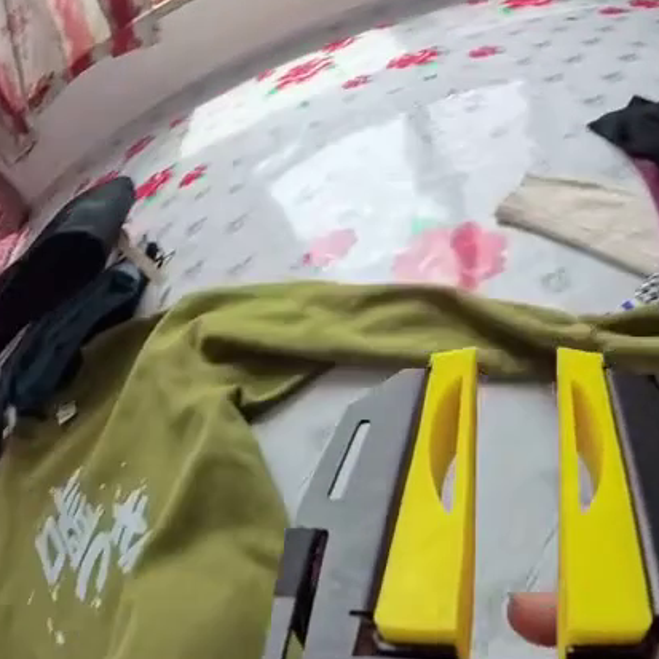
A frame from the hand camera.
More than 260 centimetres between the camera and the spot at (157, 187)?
No
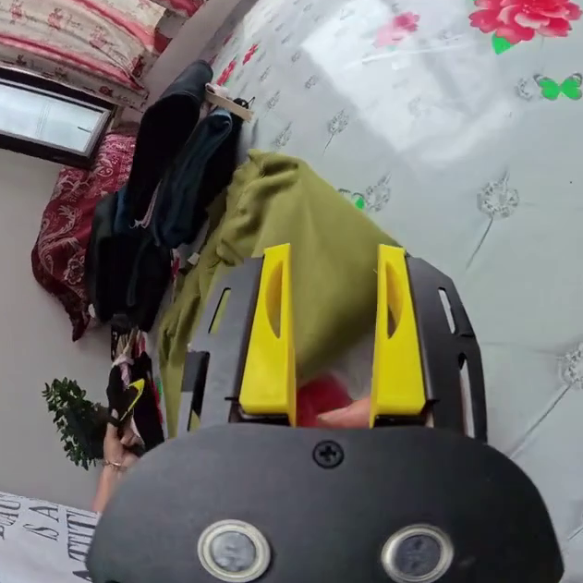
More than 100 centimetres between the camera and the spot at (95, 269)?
No
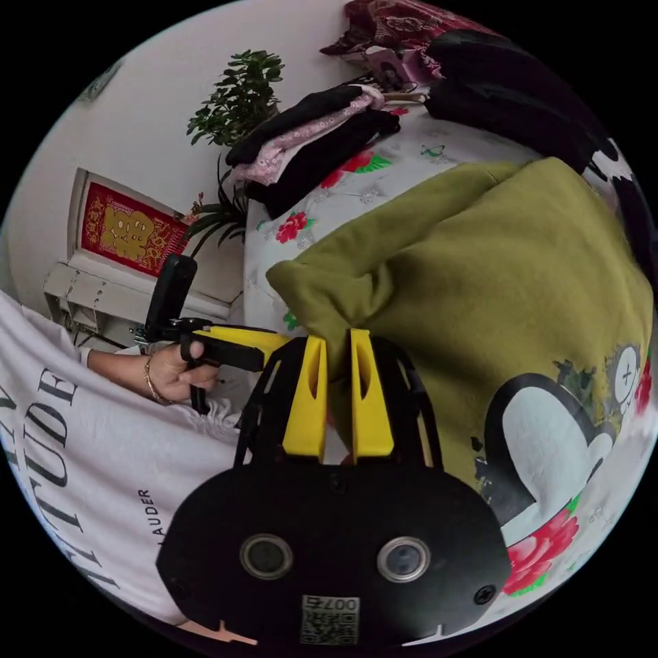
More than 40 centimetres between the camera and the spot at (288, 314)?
No
